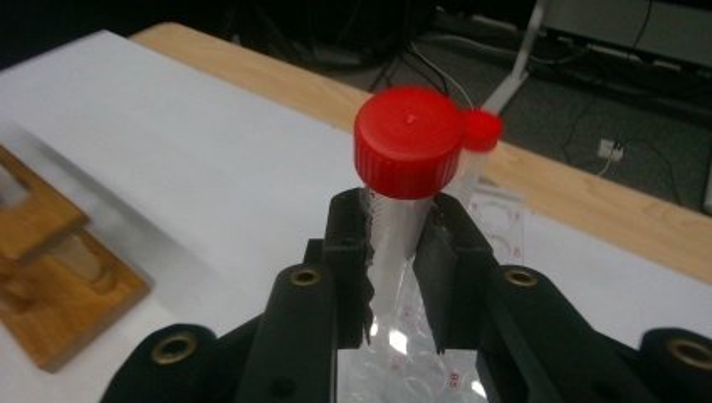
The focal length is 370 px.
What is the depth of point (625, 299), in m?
0.25
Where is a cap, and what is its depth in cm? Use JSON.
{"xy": [482, 123], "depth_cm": 16.8}
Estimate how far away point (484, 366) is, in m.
0.07
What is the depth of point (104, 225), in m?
0.29
